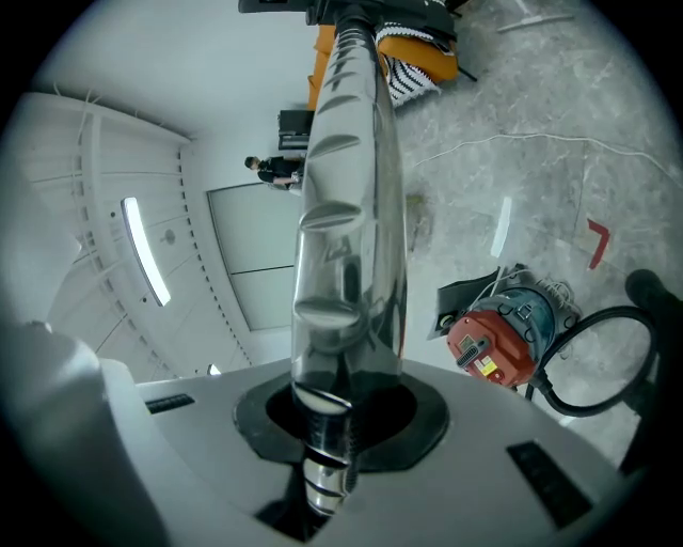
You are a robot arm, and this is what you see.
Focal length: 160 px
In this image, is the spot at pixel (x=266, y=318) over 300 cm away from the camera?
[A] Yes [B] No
[A] Yes
